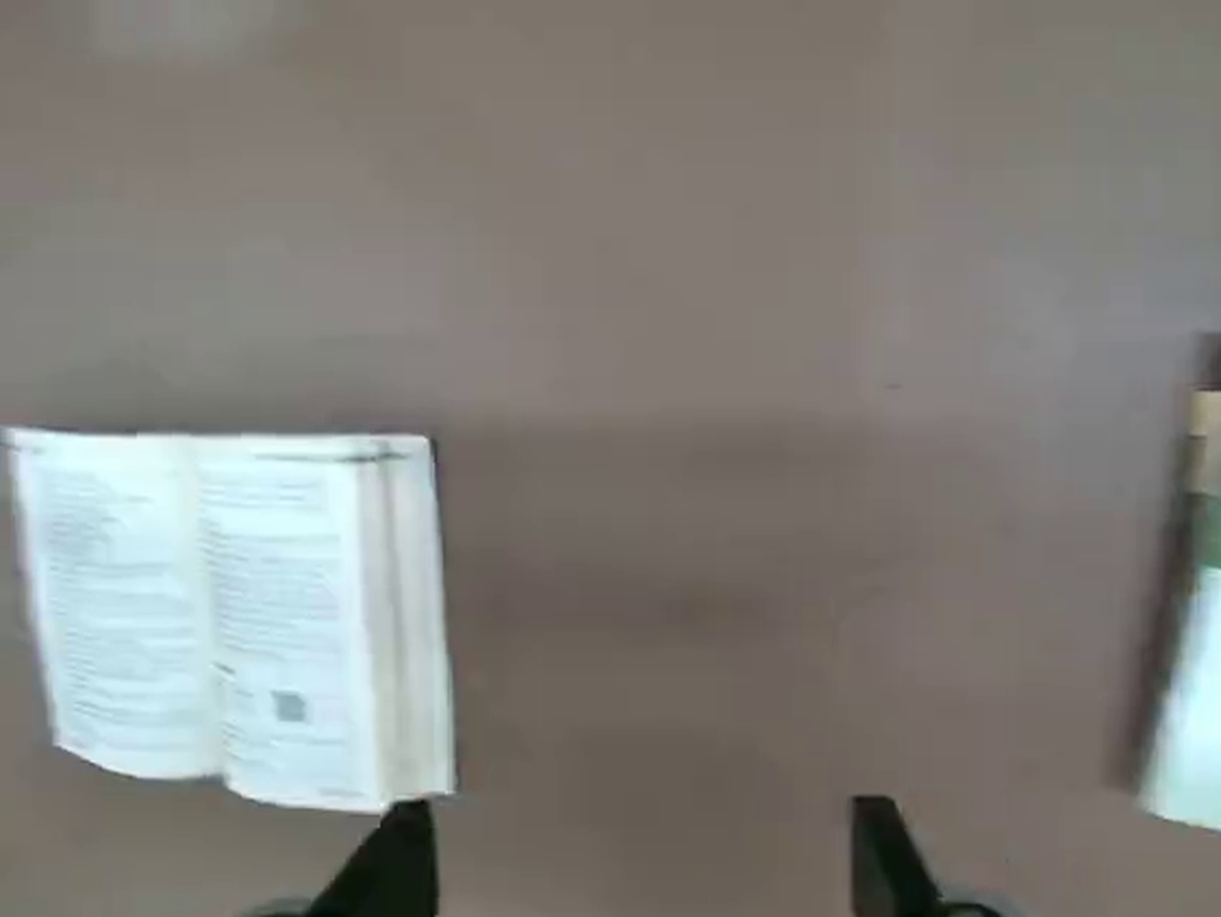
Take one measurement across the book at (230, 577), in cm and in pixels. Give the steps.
Physical size: about 24.0 cm
Edges: (227, 783), (233, 437)
Size in pixels = sqrt((233 - 227)^2 + (783 - 437)^2) = 346 px
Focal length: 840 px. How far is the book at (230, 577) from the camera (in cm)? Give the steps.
Distance from the camera = focal length * physical size / size in pixels = 840 * 24.0 / 346 = 58.3 cm
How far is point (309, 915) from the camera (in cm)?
10.6
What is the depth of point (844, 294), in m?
0.440
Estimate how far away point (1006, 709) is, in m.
0.451
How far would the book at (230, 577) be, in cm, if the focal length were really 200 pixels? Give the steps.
Distance from the camera = focal length * physical size / size in pixels = 200 * 24.0 / 346 = 13.9 cm
